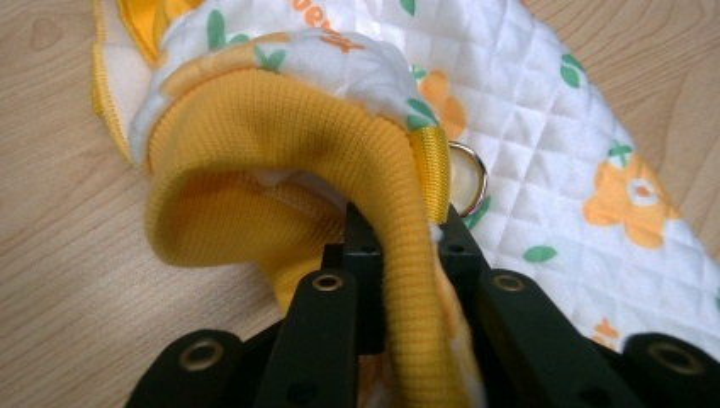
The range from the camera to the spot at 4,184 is 119 millimetres.
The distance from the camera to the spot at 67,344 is 105 millimetres.
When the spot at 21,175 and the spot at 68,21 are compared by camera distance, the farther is the spot at 68,21.
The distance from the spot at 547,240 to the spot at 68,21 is 183 millimetres.
